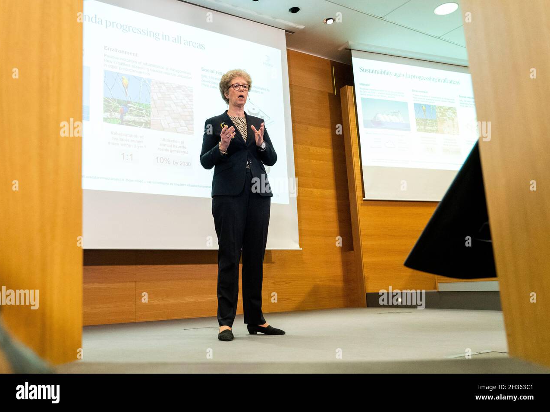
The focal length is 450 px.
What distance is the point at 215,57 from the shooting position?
4.08m

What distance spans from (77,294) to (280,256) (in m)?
3.11

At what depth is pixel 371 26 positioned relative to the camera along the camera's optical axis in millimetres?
4618

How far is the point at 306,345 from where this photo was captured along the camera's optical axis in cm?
178

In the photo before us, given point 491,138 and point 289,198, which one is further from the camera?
point 289,198

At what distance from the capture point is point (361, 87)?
4.88 metres

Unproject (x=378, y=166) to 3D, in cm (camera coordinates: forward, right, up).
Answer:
(481, 112, 42)

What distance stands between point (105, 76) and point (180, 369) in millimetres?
2926

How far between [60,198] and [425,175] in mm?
4294

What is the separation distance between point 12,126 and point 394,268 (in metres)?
4.11

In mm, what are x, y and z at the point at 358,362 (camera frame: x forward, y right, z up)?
(1218, 227, -428)

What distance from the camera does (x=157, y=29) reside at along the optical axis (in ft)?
12.5

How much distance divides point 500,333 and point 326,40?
3.69m

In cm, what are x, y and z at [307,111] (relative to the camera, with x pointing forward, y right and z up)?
(489, 36, 103)

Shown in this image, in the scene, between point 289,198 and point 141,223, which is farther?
point 289,198

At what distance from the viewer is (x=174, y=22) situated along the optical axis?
390cm

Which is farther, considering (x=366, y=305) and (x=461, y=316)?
(x=366, y=305)

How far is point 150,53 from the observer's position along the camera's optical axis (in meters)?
3.75

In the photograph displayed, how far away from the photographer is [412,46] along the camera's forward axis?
16.7ft

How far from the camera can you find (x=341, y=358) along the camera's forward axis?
4.42 ft
